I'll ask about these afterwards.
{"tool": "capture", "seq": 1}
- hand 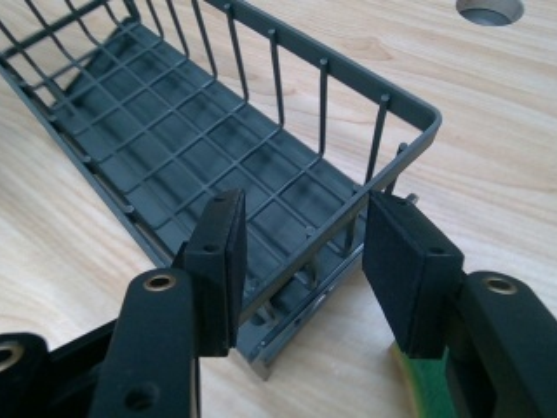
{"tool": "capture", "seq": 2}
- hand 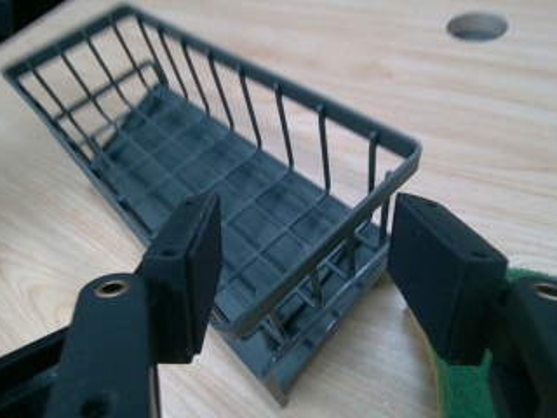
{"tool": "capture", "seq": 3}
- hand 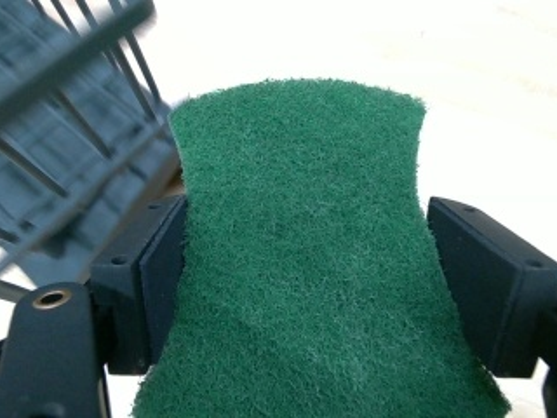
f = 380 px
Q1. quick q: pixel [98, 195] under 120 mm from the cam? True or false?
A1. false

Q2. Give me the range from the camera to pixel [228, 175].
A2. 92 mm

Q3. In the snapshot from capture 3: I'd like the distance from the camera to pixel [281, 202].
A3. 89 mm

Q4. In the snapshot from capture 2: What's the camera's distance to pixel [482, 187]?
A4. 237 mm

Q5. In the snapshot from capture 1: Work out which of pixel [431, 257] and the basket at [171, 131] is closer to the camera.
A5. pixel [431, 257]

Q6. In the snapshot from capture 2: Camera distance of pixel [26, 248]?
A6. 276 mm

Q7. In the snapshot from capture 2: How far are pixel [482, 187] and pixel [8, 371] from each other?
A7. 249 mm

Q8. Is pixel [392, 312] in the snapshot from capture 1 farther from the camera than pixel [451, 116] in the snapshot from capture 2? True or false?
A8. false

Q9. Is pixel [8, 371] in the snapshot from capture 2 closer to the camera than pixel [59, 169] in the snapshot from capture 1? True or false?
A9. true

